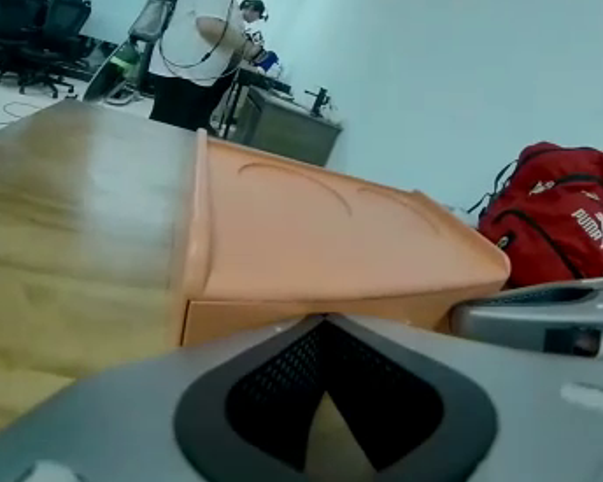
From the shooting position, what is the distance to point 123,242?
0.582 ft

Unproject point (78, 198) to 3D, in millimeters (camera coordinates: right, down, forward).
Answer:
(-187, -28, 184)

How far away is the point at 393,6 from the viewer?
1.044m

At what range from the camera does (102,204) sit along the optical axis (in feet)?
0.637

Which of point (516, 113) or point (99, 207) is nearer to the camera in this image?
point (99, 207)

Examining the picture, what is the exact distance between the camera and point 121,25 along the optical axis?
7.702 feet

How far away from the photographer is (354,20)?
1.360 m

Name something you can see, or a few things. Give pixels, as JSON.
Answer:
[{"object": "box", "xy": [311, 228]}]

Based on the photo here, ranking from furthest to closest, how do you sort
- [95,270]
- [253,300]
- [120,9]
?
[120,9]
[95,270]
[253,300]

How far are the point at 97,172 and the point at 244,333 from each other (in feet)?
0.805

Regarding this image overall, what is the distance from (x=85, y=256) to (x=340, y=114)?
1.510m

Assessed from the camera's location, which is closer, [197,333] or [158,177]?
[197,333]

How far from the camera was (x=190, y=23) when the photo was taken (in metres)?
0.904

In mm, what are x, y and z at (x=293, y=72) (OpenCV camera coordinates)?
(-87, -1568, 2154)

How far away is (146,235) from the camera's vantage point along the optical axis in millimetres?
193

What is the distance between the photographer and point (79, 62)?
2444 millimetres

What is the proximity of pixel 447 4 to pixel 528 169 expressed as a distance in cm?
94.7

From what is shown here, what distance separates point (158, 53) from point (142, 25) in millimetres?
153
